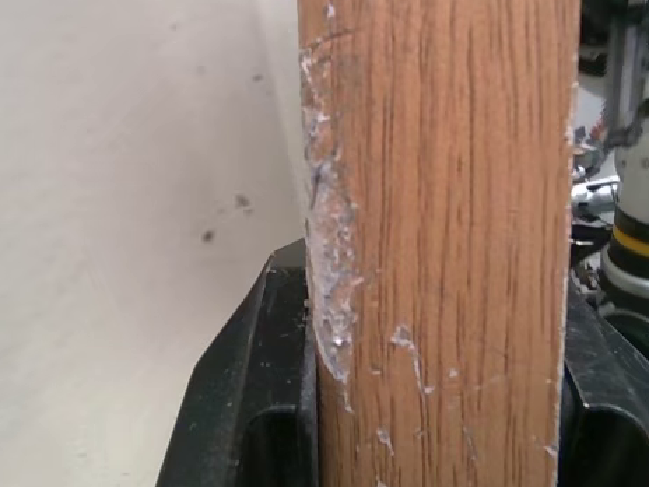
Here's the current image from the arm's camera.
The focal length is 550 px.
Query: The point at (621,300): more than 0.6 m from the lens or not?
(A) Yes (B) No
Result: B
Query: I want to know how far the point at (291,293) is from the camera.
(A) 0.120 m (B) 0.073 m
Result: B
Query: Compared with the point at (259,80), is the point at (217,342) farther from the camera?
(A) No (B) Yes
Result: A
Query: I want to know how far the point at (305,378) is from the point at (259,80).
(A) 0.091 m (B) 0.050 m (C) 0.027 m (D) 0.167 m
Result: D
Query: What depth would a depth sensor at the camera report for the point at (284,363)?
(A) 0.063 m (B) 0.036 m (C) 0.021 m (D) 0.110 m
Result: A
